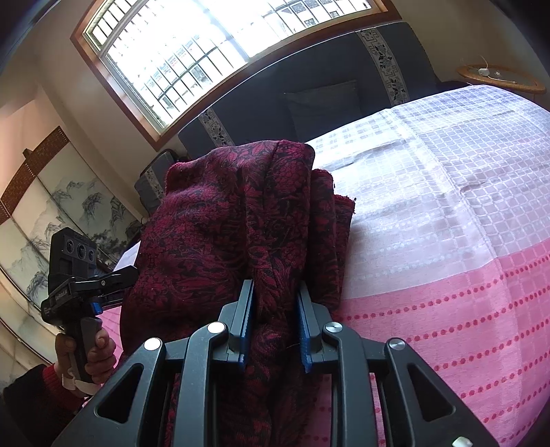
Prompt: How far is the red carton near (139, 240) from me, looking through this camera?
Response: can't see any red carton

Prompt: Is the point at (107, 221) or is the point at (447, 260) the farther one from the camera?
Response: the point at (107, 221)

